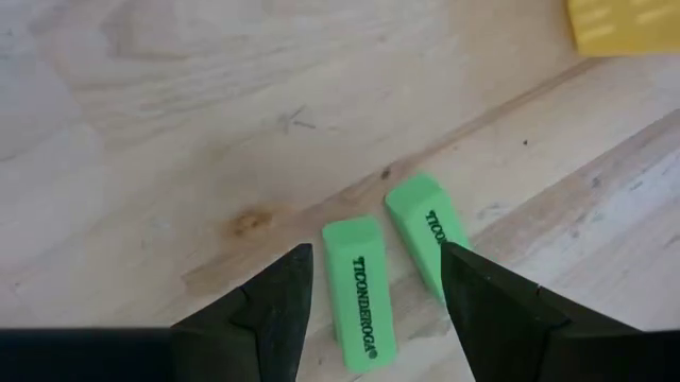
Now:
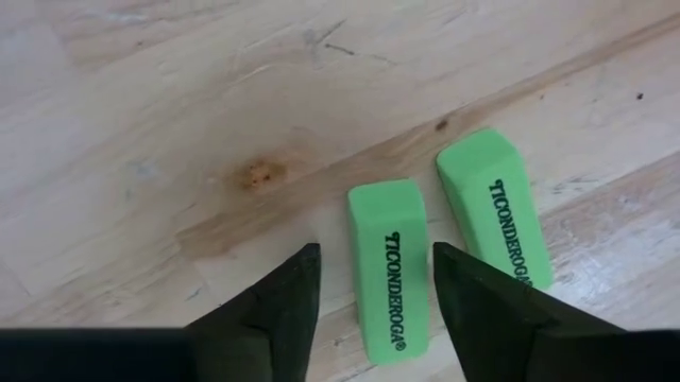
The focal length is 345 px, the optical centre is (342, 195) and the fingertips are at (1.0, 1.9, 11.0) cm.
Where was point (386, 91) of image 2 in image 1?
[341, 152]
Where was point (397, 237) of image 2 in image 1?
[362, 260]
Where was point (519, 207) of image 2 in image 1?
[450, 230]
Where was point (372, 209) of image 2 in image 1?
[341, 240]
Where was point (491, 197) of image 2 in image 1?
[428, 225]
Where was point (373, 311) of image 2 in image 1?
[348, 325]
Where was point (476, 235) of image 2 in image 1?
[422, 255]
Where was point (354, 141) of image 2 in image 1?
[321, 191]
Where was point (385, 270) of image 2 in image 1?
[355, 288]
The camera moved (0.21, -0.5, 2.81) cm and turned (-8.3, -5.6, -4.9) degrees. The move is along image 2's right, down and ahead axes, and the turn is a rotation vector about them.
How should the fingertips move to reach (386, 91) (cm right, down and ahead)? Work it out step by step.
Match in image 1: (341, 152)
Lens distortion: small
Without the rotation = (341, 152) rotated by (8.3, 5.6, 4.9) degrees = (381, 101)
Shift in y = 101 − 91 = 10 px
Pixels from centre = 101 − 195 = -94 px
Depth = (focal length × move down − pixels from centre × move ahead) / shift = (345 × (-0.5) − (-94) × 2.81) / 10 = (-172.5 − (-264.14)) / 10 = 91.64 / 10 = 9.2 cm
Right of the camera = (x − centre x) × depth / focal length = (386 − 342) × 9.2 / 345 = 1.2 cm
Down from the camera = (y − centre y) × depth / focal length = (91 − 195) × 9.2 / 345 = -2.8 cm
From the fingertips = (right, down, depth) − fingertips = (1.2, -2.8, 9.2) − (1.0, 1.9, 11.0) = (0.2, -4.7, -1.8) cm
If I closed now, would that point be between the fingertips? no
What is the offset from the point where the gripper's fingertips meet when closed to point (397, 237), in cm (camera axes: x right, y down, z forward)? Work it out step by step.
Match in image 1: (362, 260)
Lens distortion: small
Without the rotation = (362, 260) rotated by (8.3, 5.6, 4.9) degrees = (392, 213)
Shift in y = 213 − 237 = -24 px
Pixels from centre = 213 − 195 = 18 px
Depth = (focal length × move down − pixels from centre × move ahead) / shift = (345 × (-0.5) − 18 × 2.81) / (-24) = (-172.5 − 50.58) / (-24) = -223.08 / (-24) = 9.3 cm
Right of the camera = (x − centre x) × depth / focal length = (397 − 342) × 9.3 / 345 = 1.5 cm
Down from the camera = (y − centre y) × depth / focal length = (237 − 195) × 9.3 / 345 = 1.1 cm
From the fingertips = (right, down, depth) − fingertips = (1.5, 1.1, 9.3) − (1.0, 1.9, 11.0) = (0.5, -0.8, -1.7) cm
If I closed now, would that point be between the fingertips? maybe
